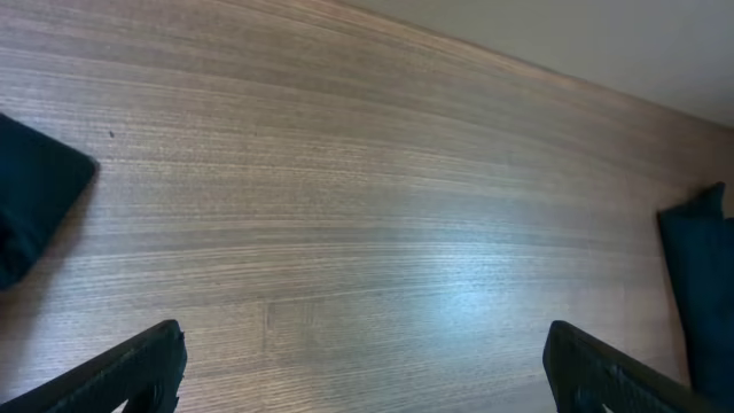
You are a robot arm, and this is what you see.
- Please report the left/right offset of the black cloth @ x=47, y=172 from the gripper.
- 20.2 centimetres to the left, roughly.
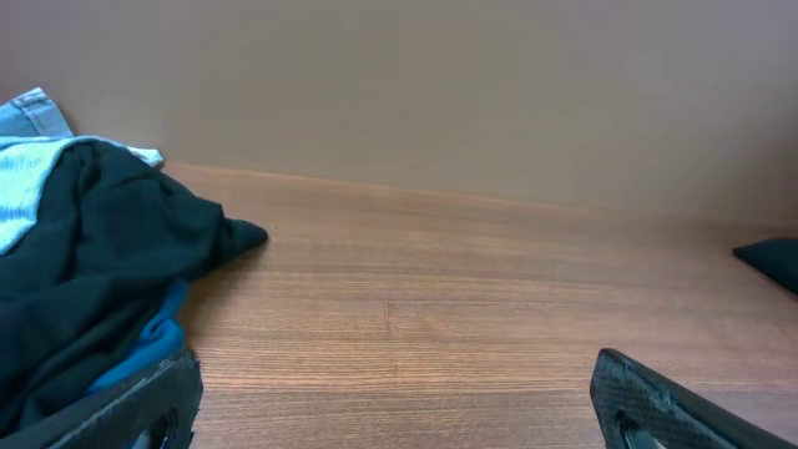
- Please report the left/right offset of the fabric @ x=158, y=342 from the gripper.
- 15.9 centimetres to the left, roughly.
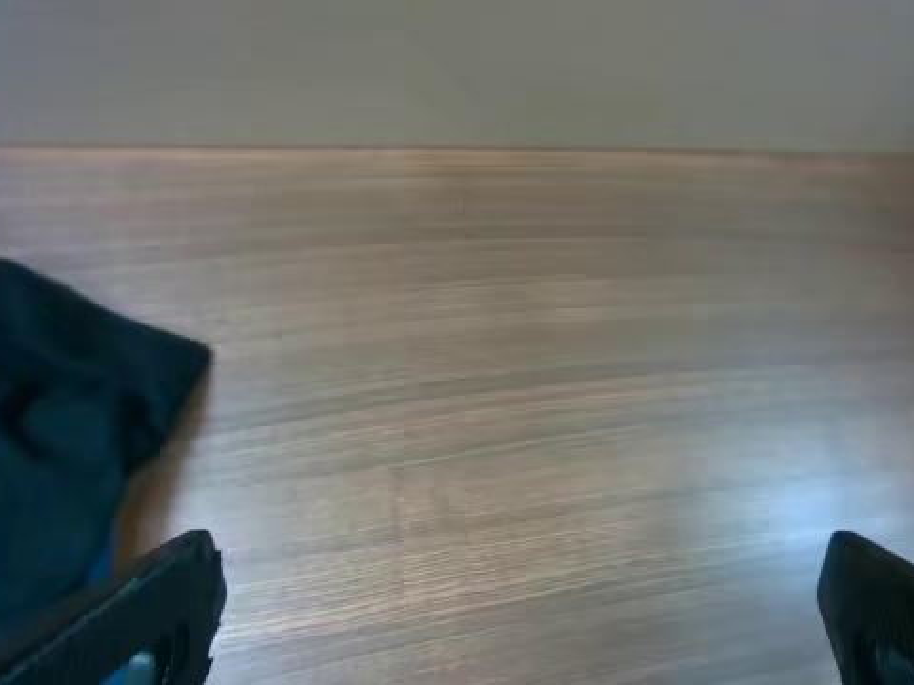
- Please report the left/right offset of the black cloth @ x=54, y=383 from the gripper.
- 28.3 centimetres to the left, roughly.
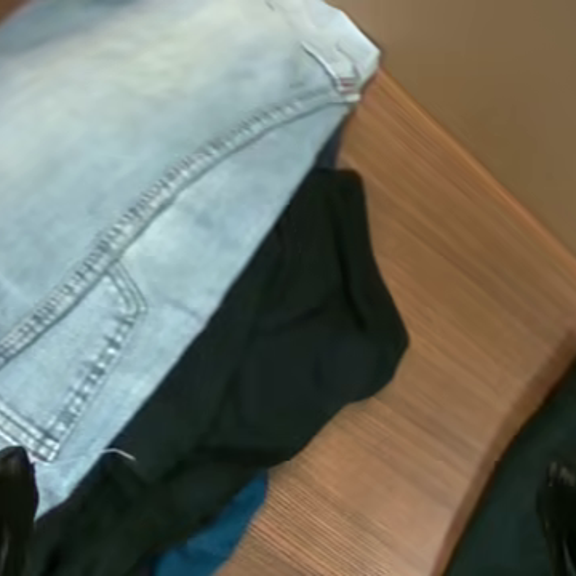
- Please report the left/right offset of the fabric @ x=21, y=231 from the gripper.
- 15.6 centimetres to the left, roughly.
